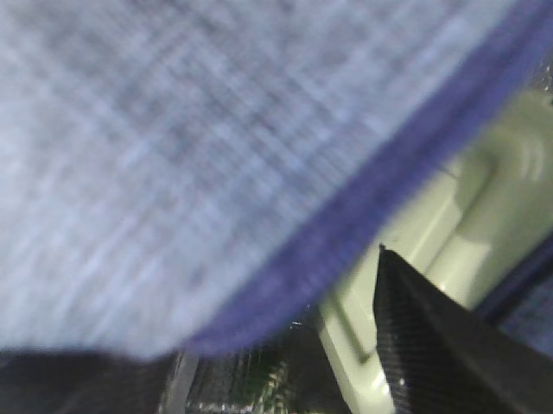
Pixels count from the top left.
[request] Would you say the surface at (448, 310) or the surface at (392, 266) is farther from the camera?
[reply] the surface at (392, 266)
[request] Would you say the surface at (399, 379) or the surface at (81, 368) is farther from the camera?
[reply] the surface at (399, 379)
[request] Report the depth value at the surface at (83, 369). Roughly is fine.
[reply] around 7cm
